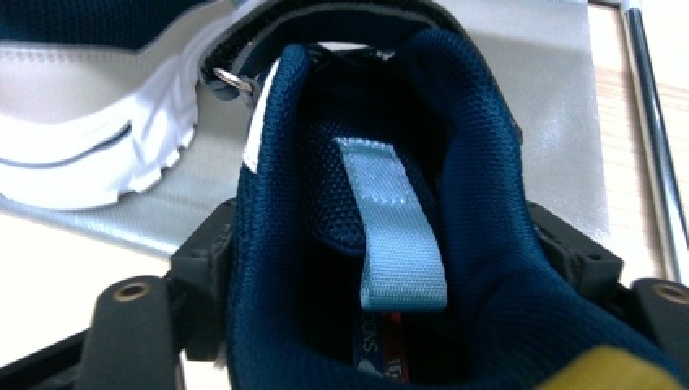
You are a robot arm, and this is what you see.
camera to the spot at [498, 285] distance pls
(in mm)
68 mm.
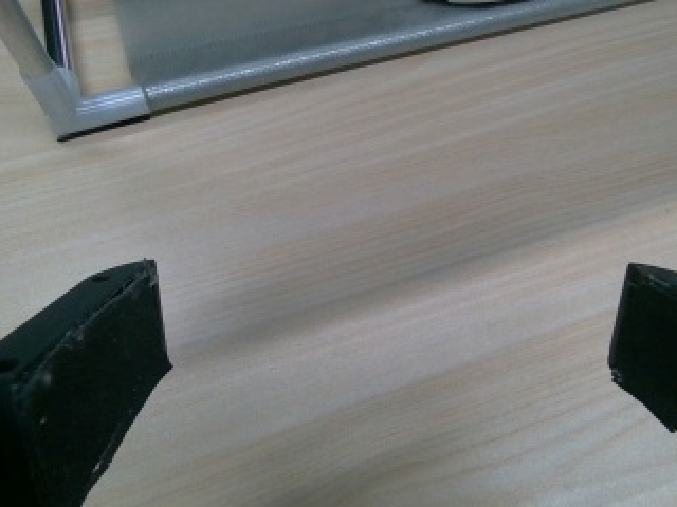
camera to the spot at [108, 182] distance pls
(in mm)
169 mm.
